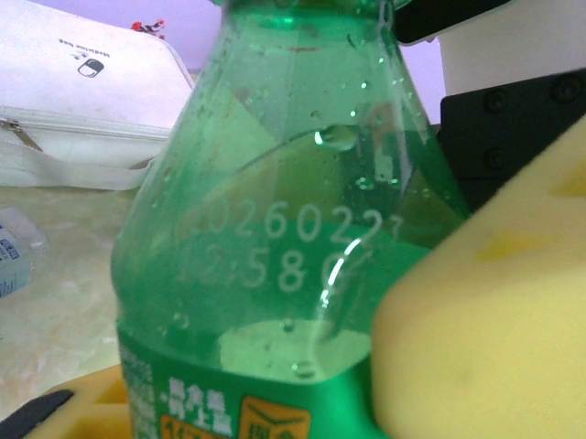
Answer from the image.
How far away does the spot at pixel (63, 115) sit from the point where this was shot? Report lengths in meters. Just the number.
0.322
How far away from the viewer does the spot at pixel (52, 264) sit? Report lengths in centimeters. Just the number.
32.5
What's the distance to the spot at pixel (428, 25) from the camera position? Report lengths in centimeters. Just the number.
10.8
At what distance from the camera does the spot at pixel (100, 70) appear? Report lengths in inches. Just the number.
15.6
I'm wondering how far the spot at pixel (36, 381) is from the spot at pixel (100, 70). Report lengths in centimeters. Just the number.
31.7
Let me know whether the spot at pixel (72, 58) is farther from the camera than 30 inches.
No.
